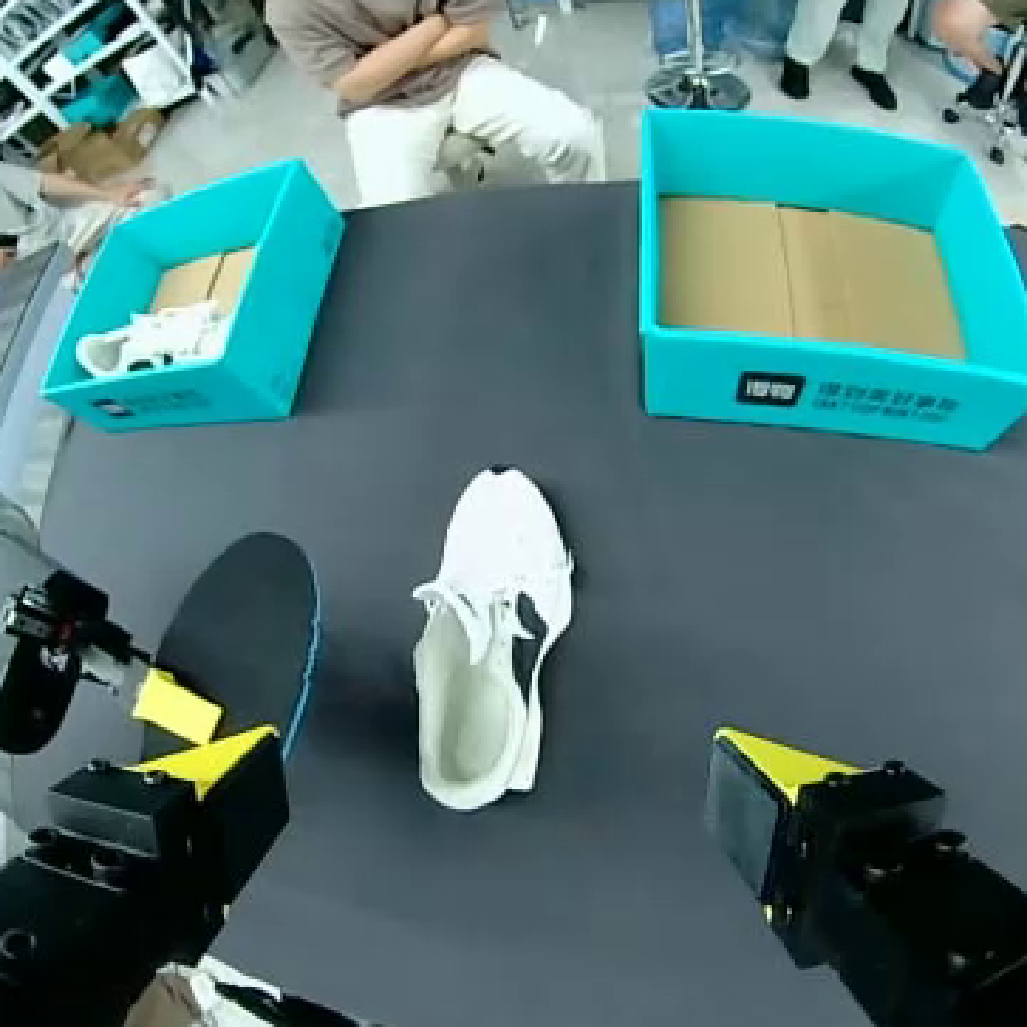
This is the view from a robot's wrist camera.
Prompt: Let me know the length of the shoe. Give it in m. Return JSON.
Response: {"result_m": 0.277}

Prompt: The shoe — depth? Give it in m. Return JSON.
Response: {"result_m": 0.404}

